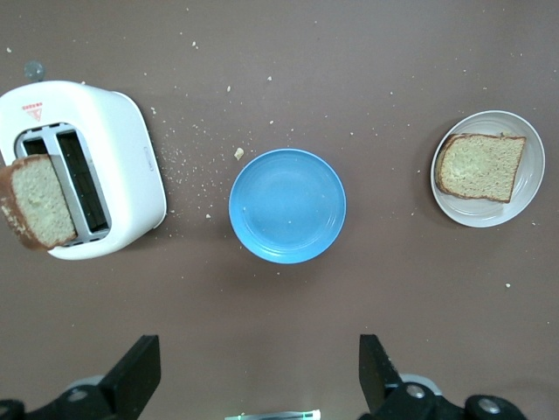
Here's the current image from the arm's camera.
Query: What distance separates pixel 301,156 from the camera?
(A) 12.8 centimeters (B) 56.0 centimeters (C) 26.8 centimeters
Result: (B)
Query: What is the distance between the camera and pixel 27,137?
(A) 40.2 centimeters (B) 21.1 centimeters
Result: (A)
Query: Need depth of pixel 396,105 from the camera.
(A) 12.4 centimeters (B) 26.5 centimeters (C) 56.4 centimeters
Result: (C)
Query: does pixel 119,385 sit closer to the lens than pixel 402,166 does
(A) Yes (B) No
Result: (A)
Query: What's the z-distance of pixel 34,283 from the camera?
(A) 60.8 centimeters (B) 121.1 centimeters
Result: (A)
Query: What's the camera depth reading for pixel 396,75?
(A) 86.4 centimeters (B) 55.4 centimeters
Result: (B)
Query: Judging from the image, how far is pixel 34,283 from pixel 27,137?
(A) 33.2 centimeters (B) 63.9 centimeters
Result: (A)
